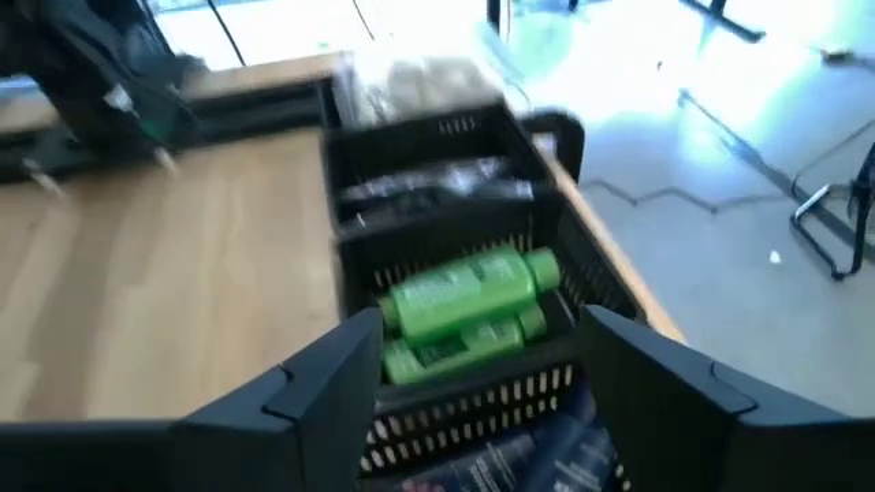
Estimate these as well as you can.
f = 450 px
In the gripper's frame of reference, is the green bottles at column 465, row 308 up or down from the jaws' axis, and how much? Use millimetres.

Down: 63 mm

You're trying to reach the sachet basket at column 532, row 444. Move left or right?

Right

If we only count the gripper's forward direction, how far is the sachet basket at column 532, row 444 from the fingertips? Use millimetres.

About 69 mm

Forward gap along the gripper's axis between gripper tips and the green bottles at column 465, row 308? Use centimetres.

About 12.2 cm

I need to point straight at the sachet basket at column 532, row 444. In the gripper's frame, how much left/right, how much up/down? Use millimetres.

Right: 30 mm, down: 108 mm

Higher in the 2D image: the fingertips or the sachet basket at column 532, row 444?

The fingertips

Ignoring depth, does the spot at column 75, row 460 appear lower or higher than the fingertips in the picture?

Lower

